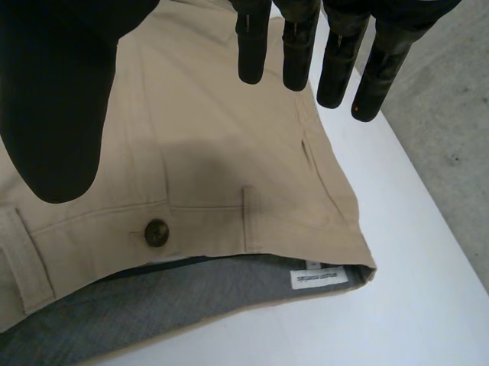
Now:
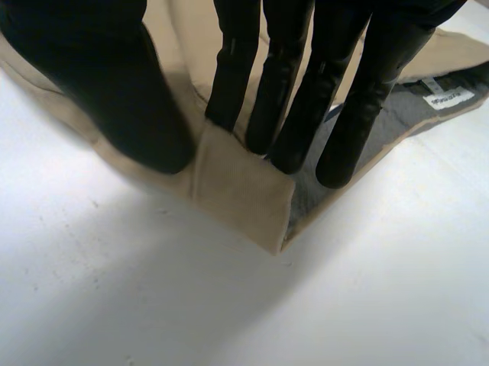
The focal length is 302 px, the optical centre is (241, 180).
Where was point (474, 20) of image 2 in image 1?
[391, 172]
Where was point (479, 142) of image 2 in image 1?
[329, 315]
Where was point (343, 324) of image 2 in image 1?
out of view
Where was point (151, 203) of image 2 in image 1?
out of view
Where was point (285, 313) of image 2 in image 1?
out of view
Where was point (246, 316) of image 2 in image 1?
out of view
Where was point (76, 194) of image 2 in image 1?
out of view
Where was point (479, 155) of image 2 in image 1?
[322, 329]
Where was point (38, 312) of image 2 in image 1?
out of view
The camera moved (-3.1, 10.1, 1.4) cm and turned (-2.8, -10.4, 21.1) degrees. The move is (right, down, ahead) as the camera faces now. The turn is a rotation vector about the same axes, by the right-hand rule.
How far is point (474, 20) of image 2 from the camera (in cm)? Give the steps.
Match in image 1: (391, 172)
Lens distortion: small
Without the rotation = (391, 172) rotated by (2.8, 10.4, -21.1) degrees = (449, 85)
Shift in y = 85 − 20 = 65 px
Pixels from centre = 85 − 180 = -95 px
Depth = (focal length × move down − pixels from centre × move ahead) / shift = (302 × 10.1 − (-95) × 1.4) / 65 = (3050.2 − (-133)) / 65 = 3183.2 / 65 = 49.0 cm
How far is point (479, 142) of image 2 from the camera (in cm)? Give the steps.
Match in image 1: (329, 315)
Lens distortion: small
Without the rotation = (329, 315) rotated by (2.8, 10.4, -21.1) degrees = (434, 255)
Shift in y = 255 − 142 = 113 px
Pixels from centre = 255 − 180 = 75 px
Depth = (focal length × move down − pixels from centre × move ahead) / shift = (302 × 10.1 − 75 × 1.4) / 113 = (3050.2 − 105) / 113 = 2945.2 / 113 = 26.1 cm
